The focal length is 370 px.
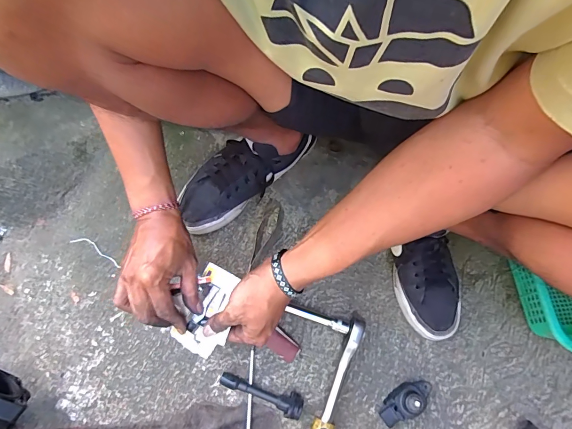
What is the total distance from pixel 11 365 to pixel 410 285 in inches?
24.03

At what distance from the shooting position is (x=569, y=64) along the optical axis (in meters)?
0.216

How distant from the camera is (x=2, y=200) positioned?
0.588m

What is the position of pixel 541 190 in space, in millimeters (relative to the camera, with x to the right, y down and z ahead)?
(210, -19, 314)

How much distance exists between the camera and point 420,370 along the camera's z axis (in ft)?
1.816

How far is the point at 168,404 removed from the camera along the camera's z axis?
50.9 centimetres

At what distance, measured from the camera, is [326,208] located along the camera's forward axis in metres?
0.610

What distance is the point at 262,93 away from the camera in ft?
1.032

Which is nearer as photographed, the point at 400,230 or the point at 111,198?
the point at 400,230

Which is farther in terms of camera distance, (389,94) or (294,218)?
(294,218)

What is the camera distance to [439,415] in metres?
0.537

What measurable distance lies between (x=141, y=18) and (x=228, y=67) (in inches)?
3.01

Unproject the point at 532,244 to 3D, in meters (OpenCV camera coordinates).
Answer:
(0.223, 0.028, 0.345)

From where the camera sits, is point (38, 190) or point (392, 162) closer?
point (392, 162)

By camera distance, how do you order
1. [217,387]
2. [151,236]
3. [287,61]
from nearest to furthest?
[287,61] < [151,236] < [217,387]

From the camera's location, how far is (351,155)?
655mm

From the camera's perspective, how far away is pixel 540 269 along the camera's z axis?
340 mm

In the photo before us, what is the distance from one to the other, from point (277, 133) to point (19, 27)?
344 mm

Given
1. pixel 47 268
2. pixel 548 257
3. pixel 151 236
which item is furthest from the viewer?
pixel 47 268

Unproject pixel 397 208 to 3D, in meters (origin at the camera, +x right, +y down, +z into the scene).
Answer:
(0.099, -0.005, 0.333)

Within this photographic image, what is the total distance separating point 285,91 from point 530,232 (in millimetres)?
258

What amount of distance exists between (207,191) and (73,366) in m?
0.334

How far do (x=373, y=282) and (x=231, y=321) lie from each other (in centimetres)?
28.3
